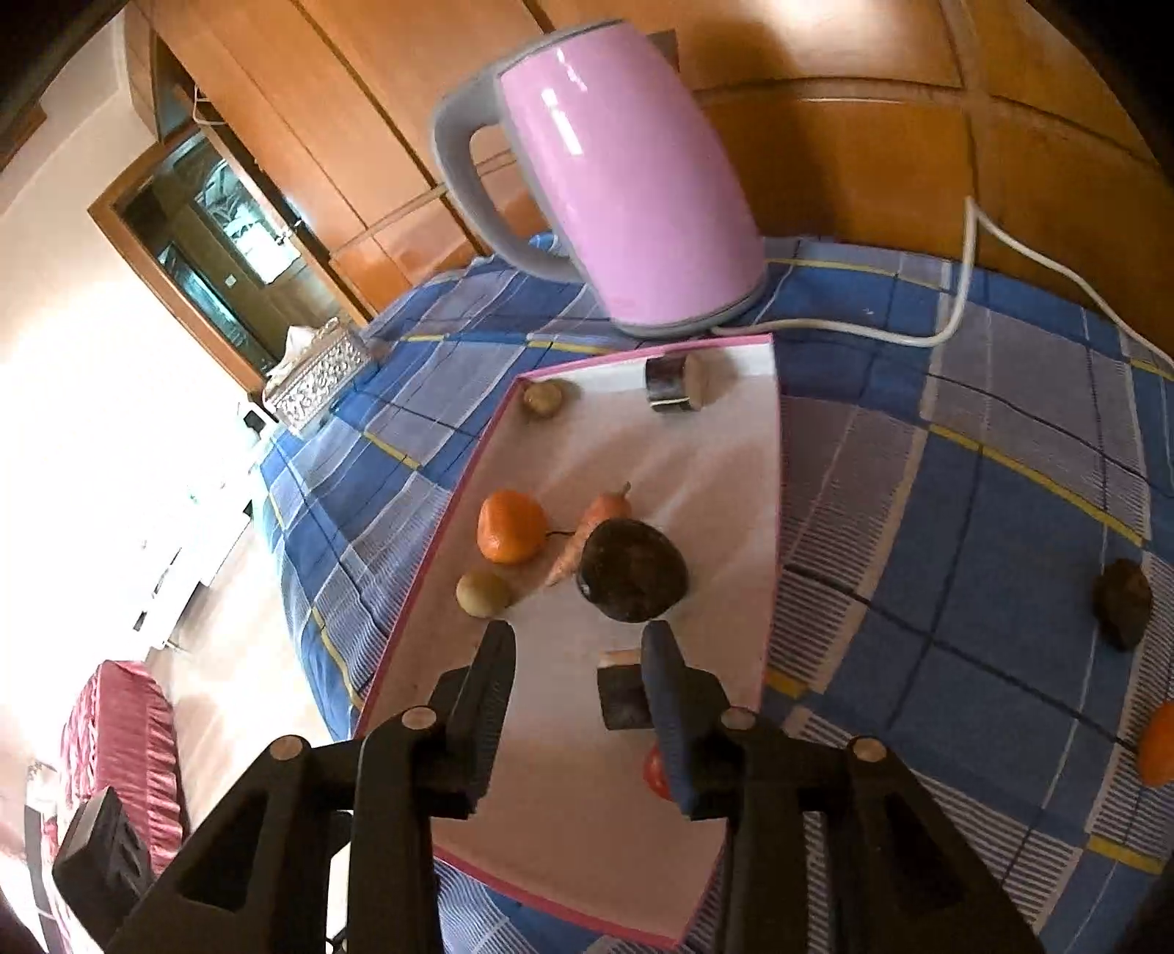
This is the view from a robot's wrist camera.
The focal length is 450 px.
(1) Give your best guess for how wide the dark round fruit @ (x=633, y=574) is. Answer in millimeters. Digits only.
Solution: 47
(2) Can you tell me which is farther away, the dark round fruit @ (x=633, y=574) or the pink kettle?
Solution: pink kettle
(3) depth from camera for the small carrot @ (x=609, y=505)
Answer in millimeters. Digits only.
Solution: 226
(4) Tell me how far into the scene the pink-rimmed tray sits, measured from the camera. Answer in millimeters. Digits only.
Solution: 158
